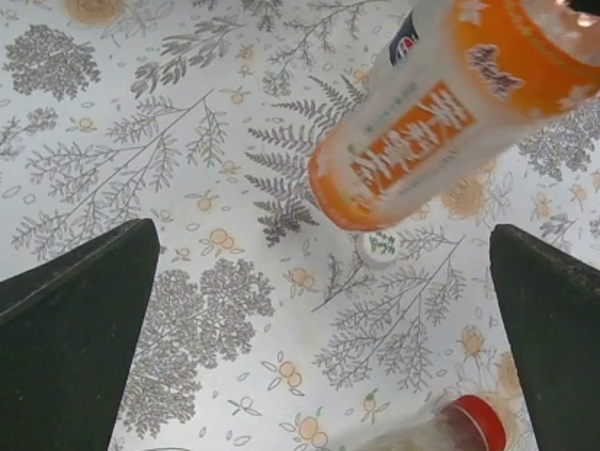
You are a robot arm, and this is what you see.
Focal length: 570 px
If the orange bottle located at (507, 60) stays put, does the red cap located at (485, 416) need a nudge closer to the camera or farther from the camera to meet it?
closer
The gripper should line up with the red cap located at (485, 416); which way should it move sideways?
right
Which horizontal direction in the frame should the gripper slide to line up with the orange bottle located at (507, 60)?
right
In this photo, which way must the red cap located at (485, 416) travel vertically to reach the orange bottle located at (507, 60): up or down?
up
